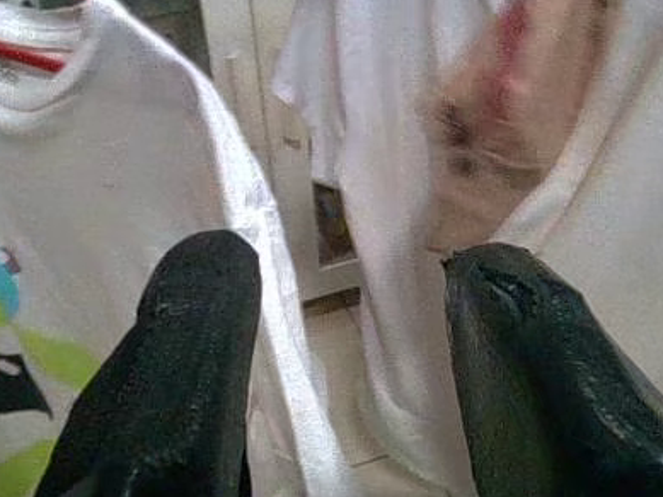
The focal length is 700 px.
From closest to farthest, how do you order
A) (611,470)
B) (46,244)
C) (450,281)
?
(611,470)
(450,281)
(46,244)

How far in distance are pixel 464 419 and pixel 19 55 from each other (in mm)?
325

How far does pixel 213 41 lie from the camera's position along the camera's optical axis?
93.6 centimetres

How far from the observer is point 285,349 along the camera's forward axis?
1.069 ft

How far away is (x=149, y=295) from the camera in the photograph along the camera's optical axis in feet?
0.268

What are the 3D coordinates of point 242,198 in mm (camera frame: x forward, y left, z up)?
(308, 40, 22)

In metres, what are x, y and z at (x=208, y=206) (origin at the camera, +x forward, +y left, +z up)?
(0.336, 0.060, 0.020)

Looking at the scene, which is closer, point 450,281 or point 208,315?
point 208,315

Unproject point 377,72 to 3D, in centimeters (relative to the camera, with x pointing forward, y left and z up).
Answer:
(58.9, -3.8, 15.0)

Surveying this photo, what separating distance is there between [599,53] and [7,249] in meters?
0.390

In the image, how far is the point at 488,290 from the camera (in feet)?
0.280

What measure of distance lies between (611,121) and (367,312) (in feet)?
1.443

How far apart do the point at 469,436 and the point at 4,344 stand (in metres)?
0.492

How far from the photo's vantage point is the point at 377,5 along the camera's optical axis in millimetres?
551

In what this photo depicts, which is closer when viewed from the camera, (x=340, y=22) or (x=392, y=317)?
(x=340, y=22)

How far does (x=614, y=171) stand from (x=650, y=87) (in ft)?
0.170

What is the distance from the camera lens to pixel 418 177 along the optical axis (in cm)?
64.5

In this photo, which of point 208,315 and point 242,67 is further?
point 242,67

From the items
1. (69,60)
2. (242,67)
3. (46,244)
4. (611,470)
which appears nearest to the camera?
(611,470)

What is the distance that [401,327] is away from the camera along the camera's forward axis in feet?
2.506

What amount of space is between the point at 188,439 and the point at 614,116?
1.311 feet

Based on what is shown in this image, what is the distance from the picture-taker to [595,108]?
0.403m

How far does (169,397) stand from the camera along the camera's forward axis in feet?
0.214
